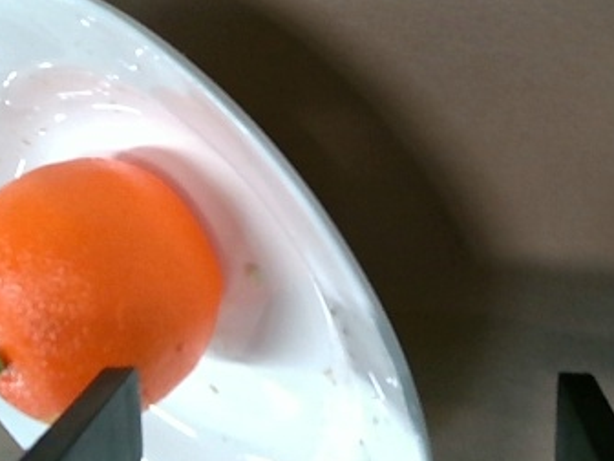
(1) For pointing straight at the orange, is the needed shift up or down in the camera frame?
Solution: up
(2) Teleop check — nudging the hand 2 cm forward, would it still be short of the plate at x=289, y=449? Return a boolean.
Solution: true
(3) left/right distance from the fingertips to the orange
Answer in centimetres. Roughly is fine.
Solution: 7 cm to the left
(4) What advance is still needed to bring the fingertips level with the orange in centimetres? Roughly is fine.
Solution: 1 cm
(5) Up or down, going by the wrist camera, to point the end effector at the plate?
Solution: down
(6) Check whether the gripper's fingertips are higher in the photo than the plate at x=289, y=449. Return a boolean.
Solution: true
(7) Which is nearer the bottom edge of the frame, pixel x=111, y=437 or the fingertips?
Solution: pixel x=111, y=437
